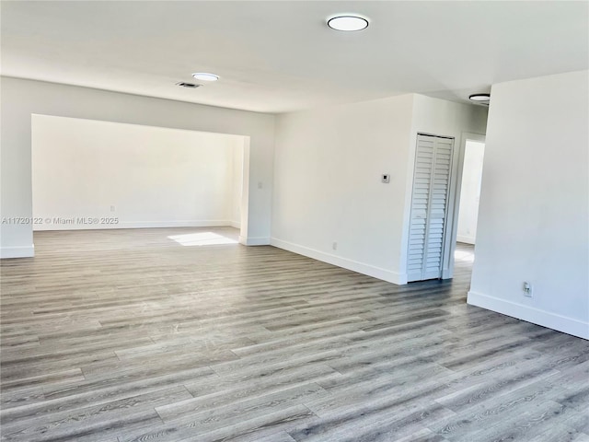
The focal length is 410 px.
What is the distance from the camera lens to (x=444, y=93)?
4750 mm

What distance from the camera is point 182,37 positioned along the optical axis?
3.19 metres

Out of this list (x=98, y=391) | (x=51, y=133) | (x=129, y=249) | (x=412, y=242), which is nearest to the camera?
(x=98, y=391)

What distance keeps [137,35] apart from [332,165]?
3.54 meters

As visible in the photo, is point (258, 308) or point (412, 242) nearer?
point (258, 308)

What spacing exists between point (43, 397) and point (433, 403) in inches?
87.9

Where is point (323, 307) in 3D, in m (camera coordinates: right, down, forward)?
(0.30, 0.88, 4.21)

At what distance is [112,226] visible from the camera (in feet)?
29.2

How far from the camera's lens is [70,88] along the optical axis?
18.1ft

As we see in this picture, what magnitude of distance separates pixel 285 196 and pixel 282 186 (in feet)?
0.73

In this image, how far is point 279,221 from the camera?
7523 millimetres

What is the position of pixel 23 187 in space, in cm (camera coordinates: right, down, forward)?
(-358, -44, 545)

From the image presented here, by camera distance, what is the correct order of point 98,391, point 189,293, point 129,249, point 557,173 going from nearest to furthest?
point 98,391, point 557,173, point 189,293, point 129,249

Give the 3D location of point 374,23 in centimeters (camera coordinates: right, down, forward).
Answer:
(52, -129, 269)

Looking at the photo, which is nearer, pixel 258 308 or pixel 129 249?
pixel 258 308

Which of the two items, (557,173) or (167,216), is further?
(167,216)

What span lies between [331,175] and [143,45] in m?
3.39

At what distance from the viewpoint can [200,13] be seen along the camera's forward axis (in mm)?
2678

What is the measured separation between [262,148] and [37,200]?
4.70 meters

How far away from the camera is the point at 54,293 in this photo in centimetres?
422

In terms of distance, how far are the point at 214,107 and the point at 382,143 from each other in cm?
291

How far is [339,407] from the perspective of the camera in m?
2.36

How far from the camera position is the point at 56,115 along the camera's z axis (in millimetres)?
5527
